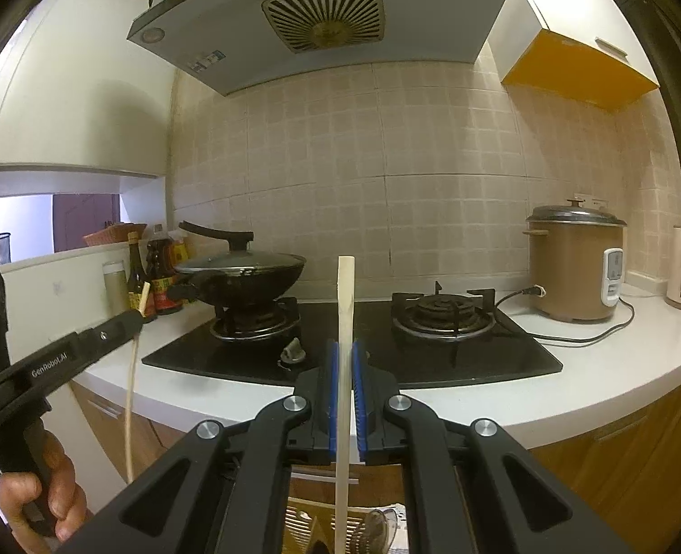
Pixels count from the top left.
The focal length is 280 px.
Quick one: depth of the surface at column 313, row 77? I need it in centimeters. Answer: About 75.7 cm.
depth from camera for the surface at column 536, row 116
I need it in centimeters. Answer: About 64.2 cm.
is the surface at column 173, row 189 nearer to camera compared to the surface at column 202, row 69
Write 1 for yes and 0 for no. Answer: 0
